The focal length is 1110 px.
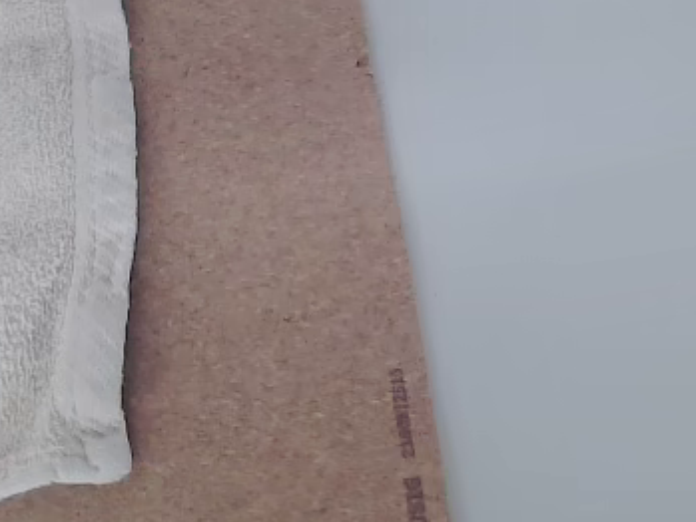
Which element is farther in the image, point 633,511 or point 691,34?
point 691,34

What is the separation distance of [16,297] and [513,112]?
0.15m

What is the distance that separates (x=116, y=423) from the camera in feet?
0.89

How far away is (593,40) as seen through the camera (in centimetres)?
32.2

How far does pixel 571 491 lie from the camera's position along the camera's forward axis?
267mm

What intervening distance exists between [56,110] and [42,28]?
3.3 centimetres

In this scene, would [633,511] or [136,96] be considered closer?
[633,511]

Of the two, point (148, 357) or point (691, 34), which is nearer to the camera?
point (148, 357)

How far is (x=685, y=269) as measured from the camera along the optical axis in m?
0.29

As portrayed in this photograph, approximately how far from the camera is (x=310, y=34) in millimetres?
325

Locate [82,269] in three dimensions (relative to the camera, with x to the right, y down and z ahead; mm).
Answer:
(-71, 3, 288)

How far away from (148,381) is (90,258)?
3.7cm

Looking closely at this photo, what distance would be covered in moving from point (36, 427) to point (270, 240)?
0.266 feet

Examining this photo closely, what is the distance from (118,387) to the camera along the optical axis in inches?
10.82

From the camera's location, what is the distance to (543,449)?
0.27m

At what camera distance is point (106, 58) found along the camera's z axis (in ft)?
1.05

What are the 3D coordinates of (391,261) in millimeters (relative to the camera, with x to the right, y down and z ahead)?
(12, 0, 293)

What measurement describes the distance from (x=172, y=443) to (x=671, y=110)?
0.17 metres

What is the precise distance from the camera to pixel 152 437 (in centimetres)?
27.6

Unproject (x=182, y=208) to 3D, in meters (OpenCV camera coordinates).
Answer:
(-0.046, -0.014, 0.302)

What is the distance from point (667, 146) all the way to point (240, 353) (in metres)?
0.14
